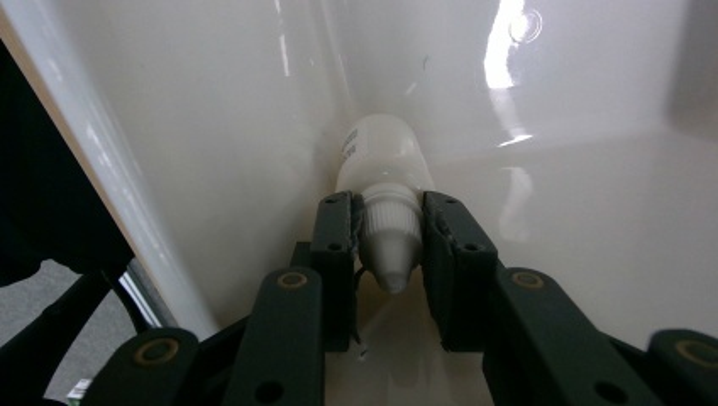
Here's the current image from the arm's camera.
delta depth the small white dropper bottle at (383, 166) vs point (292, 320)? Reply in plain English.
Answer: Roughly 6 cm farther from the camera.
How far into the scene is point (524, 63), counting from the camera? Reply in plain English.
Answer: 15 cm.
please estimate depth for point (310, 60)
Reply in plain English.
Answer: Its depth is about 16 cm.
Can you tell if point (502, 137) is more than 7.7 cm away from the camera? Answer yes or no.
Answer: Yes.
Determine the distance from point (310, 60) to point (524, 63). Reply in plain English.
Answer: Close to 9 cm.
